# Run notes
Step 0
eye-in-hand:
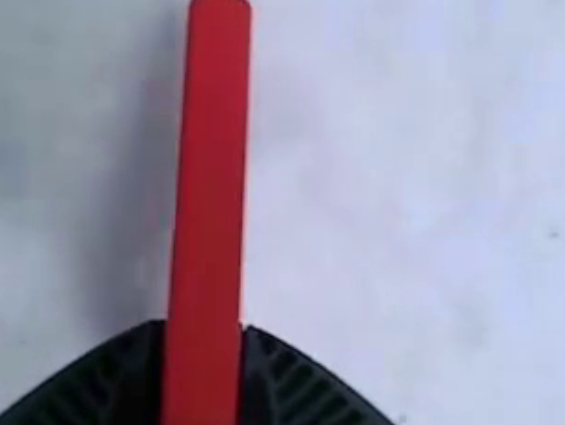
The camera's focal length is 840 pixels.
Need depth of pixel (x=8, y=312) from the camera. 5.9 inches.
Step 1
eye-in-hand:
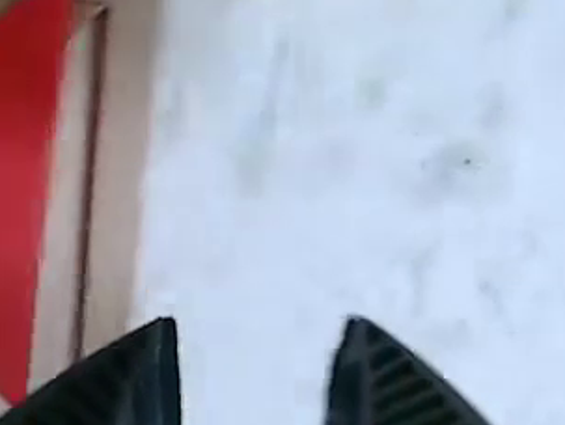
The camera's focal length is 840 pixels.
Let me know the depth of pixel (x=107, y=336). 7.1 inches.
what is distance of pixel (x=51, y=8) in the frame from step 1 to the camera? 6.2 inches.
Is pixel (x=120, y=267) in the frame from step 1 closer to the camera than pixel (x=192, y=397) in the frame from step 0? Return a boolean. False
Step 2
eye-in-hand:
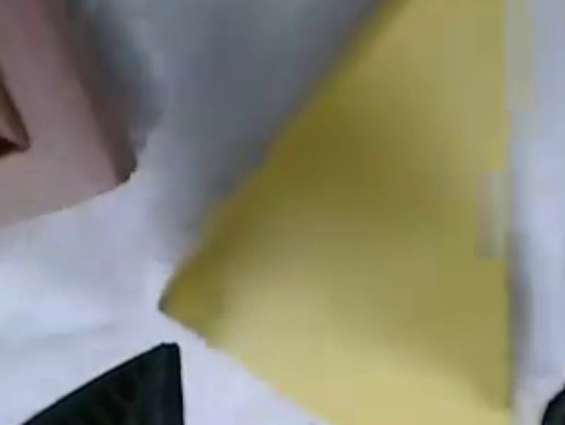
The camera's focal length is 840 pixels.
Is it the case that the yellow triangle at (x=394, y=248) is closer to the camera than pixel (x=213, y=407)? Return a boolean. True
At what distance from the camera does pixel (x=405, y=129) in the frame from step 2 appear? 4.5 inches.
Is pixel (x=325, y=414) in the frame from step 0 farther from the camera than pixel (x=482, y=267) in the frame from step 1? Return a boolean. False
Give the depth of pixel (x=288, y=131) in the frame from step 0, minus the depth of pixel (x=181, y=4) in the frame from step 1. -1.4 inches.
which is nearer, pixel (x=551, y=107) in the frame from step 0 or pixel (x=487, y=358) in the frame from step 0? Pixel (x=551, y=107) in the frame from step 0.
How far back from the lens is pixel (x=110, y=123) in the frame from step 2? 4.6 inches.
